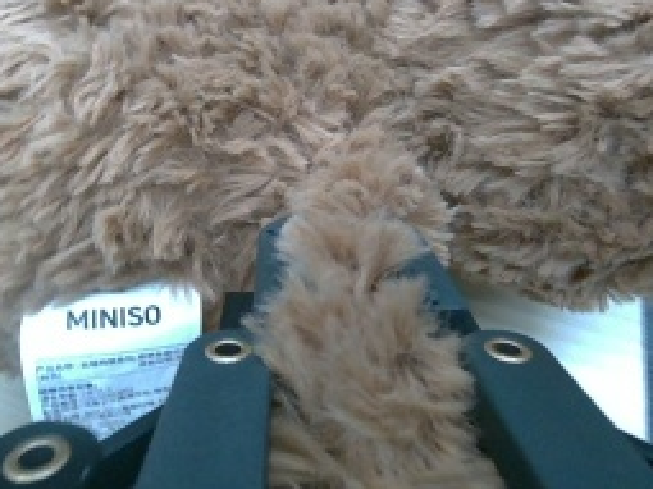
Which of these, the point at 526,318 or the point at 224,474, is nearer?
the point at 224,474

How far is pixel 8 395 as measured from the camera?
0.660 ft

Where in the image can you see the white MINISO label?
(108, 346)

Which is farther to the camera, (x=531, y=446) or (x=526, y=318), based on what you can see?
(x=526, y=318)

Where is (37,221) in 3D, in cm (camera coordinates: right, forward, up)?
(-5.0, 9.2, 0.4)

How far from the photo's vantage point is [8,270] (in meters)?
0.092

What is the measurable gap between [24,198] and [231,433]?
5.9cm

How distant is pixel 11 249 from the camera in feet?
0.301

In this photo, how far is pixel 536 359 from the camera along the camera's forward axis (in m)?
0.075

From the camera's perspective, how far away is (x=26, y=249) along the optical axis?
9.2 centimetres

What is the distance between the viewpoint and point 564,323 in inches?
9.12

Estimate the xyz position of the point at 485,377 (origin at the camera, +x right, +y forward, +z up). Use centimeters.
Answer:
(2.0, 7.1, -1.7)

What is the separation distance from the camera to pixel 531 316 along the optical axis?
0.233 meters

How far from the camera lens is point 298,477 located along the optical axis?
0.216 ft

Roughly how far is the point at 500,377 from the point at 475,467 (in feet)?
0.037

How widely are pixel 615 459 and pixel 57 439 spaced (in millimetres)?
60

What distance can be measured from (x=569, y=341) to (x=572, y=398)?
0.572ft
